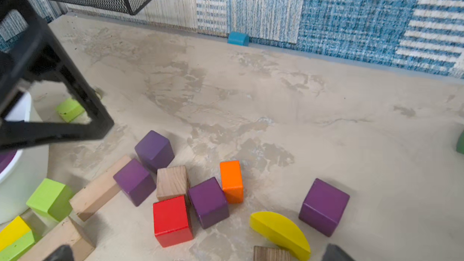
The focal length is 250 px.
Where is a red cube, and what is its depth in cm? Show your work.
Pixel: (171, 221)
Edges: (154, 226), (189, 217)
Size in pixels = √((189 - 154)² + (226 - 217)²) = 36 px
True size ≈ 3.2 cm
Distance = focal length · true size / size in pixels = 250 · 3.2 / 36 = 22.2 cm
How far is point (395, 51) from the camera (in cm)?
37.2
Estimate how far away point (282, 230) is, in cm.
21.1
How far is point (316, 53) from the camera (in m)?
0.430
